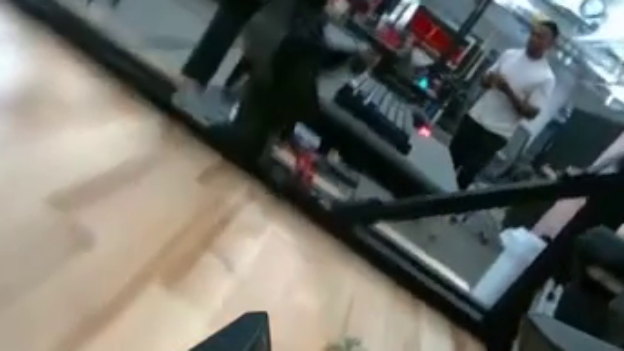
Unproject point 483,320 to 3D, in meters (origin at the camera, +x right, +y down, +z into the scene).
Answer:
(0.195, 0.165, 0.649)

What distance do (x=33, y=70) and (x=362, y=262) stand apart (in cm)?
36.6

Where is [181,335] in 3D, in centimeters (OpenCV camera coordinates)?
(-7.7, 9.5, 34.4)

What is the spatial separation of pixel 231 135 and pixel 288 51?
0.11 meters

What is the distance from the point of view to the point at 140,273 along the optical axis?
37.5cm

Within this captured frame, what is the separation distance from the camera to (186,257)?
0.42m

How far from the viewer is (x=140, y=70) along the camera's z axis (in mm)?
664

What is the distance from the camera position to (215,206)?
0.53 metres

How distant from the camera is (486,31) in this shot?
11.907 feet

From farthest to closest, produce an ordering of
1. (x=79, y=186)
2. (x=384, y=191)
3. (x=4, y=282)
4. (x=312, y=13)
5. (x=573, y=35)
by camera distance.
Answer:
(x=573, y=35)
(x=384, y=191)
(x=312, y=13)
(x=79, y=186)
(x=4, y=282)

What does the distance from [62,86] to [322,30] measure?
25.0 cm

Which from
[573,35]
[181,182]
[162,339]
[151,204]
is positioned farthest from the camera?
[573,35]

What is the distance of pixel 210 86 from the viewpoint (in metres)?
0.76

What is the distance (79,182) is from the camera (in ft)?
1.39

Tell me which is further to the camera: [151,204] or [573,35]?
[573,35]

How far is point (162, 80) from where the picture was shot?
0.69m

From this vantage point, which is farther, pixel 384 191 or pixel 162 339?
pixel 384 191

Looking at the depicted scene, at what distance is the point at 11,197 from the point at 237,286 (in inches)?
6.25

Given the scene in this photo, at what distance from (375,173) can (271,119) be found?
13.98 inches

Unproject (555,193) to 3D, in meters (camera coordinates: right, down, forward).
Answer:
(0.253, 0.019, 0.599)

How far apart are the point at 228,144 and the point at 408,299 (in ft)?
0.84

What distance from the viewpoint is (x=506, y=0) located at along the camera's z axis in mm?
3659
